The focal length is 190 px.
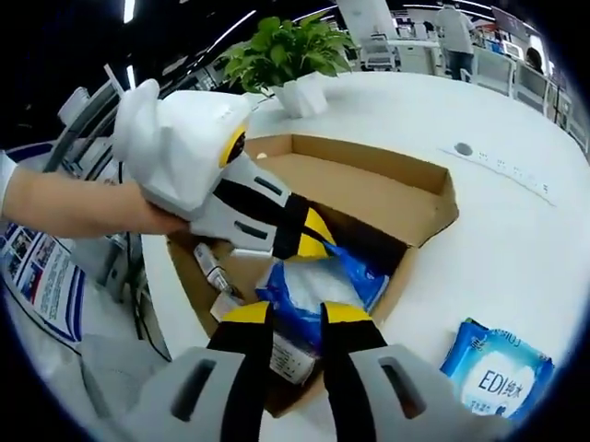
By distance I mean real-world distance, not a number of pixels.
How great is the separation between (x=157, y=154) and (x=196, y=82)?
695.4 centimetres

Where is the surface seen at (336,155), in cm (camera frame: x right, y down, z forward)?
(7.0, -10.7, 31.6)

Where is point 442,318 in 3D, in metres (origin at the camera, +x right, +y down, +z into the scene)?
(0.152, 0.104, 0.137)

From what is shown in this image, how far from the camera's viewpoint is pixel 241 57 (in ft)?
1.259

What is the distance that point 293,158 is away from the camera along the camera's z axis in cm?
34.2

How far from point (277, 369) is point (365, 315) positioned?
0.095 m

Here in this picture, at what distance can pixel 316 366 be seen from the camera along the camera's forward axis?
11.4 centimetres

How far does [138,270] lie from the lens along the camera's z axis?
1.552 m

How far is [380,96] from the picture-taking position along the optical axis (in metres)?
0.480

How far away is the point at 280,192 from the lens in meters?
0.170

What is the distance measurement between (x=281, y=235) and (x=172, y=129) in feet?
0.365

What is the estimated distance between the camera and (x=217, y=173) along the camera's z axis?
0.348ft

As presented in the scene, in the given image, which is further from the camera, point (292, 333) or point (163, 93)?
point (163, 93)

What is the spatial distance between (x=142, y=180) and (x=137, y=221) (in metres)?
0.046

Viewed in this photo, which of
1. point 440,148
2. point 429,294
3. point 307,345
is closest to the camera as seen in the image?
point 307,345

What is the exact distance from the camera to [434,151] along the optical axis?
0.890ft

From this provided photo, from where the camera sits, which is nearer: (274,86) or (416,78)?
(274,86)
